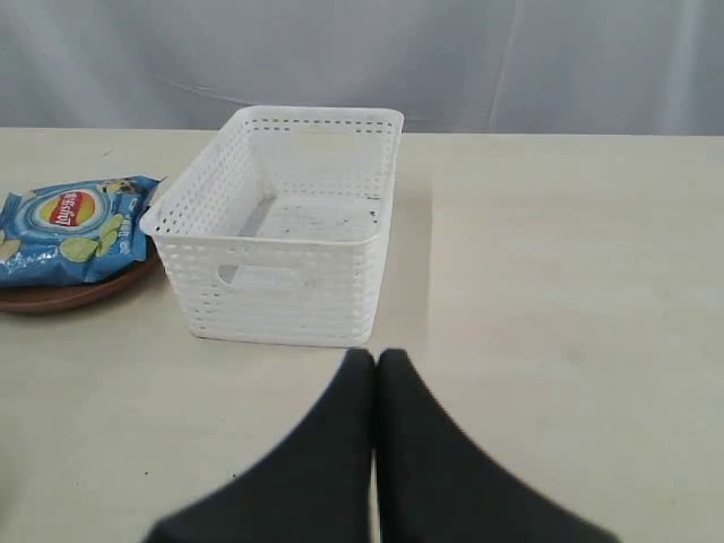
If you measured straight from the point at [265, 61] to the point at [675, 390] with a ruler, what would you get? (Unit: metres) approximately 0.917 metres
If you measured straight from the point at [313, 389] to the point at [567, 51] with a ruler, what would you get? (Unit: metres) approximately 0.880 metres
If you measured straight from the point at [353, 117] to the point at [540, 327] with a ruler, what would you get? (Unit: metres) approximately 0.251 metres
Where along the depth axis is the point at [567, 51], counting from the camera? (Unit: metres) approximately 0.998 metres
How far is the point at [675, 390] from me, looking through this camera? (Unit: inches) approximately 13.4 inches
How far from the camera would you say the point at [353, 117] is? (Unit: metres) approximately 0.511 metres
